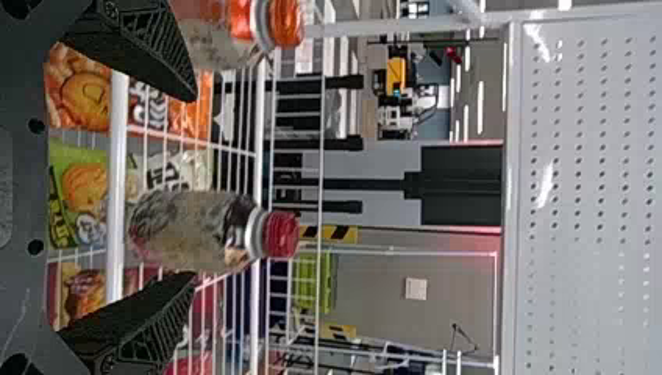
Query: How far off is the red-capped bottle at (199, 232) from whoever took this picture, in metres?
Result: Approximately 0.245 metres.
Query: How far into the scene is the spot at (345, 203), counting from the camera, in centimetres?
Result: The spot at (345, 203) sits about 163.9 centimetres away.
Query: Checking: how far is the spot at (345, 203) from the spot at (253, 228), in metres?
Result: About 1.392 metres.
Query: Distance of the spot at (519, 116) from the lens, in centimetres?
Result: 42.1 centimetres, roughly.
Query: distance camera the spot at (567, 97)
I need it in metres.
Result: Roughly 0.410 metres.
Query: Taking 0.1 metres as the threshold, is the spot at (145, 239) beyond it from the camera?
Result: yes
